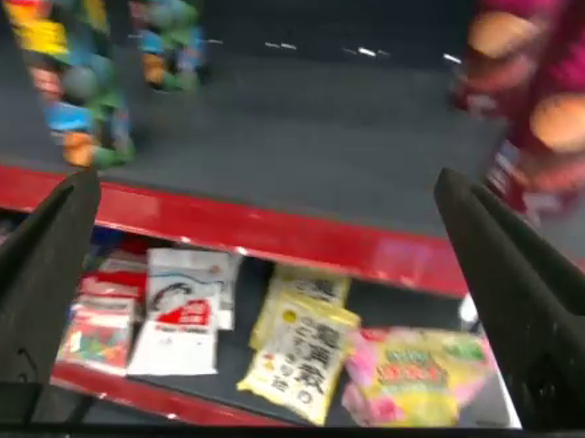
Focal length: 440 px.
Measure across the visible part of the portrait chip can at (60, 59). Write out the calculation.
Physical size ≈ 6.2 cm
Edges: (30, 67), (111, 47)
Apparent size = √((111 − 30)² + (67 − 47)²) = 83 px
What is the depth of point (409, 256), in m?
0.329
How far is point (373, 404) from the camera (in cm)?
57.7
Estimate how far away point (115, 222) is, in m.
0.392
